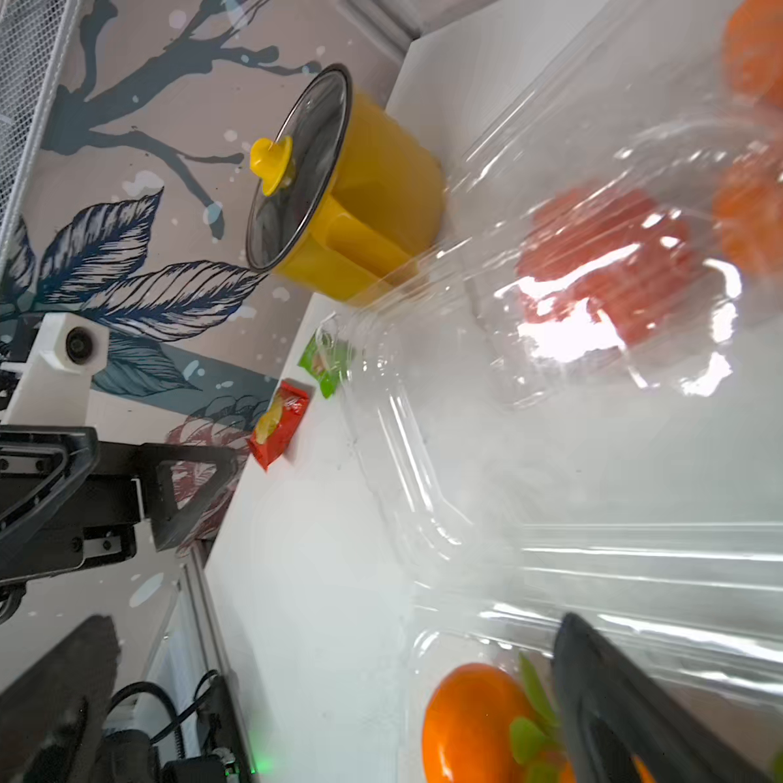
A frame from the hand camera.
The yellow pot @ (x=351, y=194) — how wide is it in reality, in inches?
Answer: Looks like 6.5 in.
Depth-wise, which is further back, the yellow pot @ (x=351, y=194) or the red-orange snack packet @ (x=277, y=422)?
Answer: That's the red-orange snack packet.
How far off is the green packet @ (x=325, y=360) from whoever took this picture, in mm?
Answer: Somewhere near 478 mm.
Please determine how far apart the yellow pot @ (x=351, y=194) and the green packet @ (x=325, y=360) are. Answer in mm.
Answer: It's about 187 mm.
